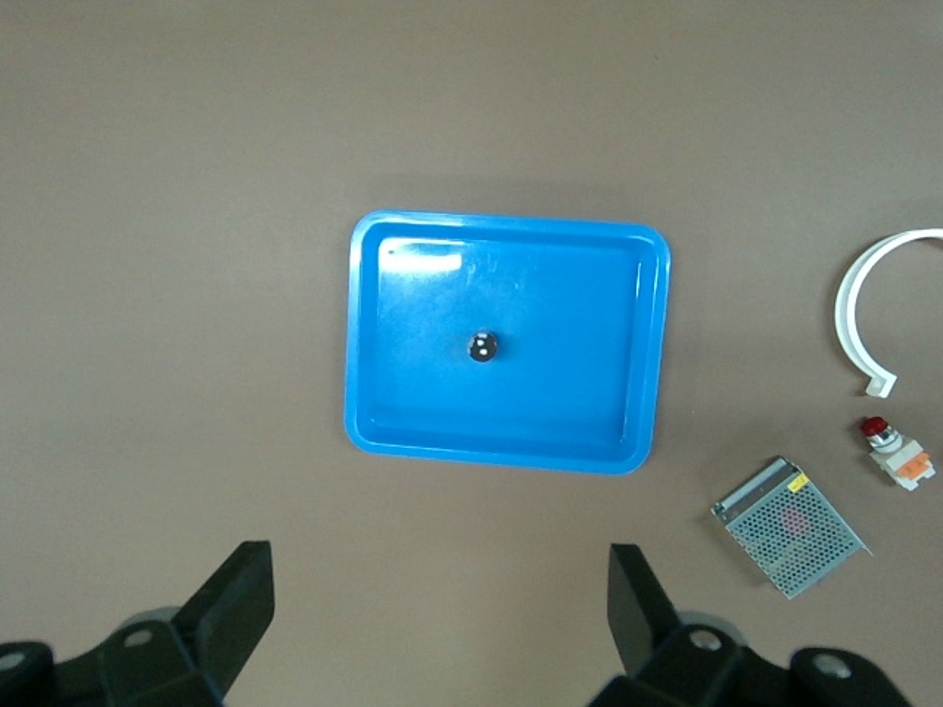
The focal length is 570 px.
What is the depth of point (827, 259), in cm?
60.2
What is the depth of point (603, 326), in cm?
62.5
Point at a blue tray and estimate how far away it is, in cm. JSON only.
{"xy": [450, 287], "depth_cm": 63.2}
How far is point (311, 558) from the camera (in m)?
0.68
